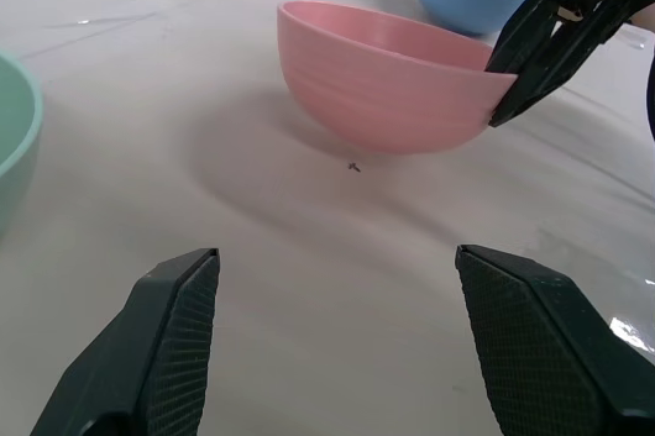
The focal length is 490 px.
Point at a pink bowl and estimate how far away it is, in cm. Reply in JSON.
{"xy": [399, 85], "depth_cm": 22.4}
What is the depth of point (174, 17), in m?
0.417
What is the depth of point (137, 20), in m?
0.403
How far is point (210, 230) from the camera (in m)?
0.239
